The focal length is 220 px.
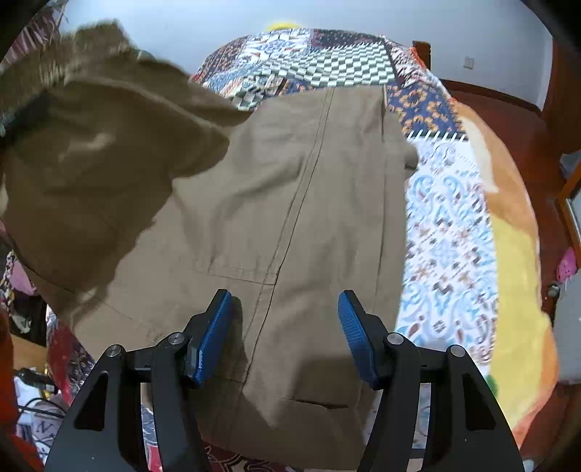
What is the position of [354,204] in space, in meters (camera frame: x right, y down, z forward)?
(0.050, -0.026, 0.151)

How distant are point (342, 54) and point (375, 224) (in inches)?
16.64

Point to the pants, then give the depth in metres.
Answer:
(309, 200), 0.156 metres

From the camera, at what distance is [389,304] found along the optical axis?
11.9cm

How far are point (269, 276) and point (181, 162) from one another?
0.13 m

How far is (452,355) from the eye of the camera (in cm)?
5.7

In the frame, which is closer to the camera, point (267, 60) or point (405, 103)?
point (405, 103)

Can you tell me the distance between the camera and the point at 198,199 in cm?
16.3

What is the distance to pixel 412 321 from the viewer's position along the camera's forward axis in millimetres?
113

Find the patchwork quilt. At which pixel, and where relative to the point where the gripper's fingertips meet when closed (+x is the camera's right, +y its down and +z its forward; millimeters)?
[447, 225], offset (122, -49, 6)

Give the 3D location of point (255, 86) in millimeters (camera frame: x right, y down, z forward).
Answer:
(-44, -241, 287)

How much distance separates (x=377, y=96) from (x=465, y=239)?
17.4 cm

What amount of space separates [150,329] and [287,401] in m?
0.09

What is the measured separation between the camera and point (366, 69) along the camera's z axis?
0.29 meters

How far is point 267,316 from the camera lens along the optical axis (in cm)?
11.8

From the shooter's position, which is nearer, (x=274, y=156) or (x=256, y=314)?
(x=256, y=314)

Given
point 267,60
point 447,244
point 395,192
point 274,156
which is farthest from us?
point 267,60

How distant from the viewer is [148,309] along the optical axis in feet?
0.40

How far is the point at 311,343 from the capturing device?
0.11 metres
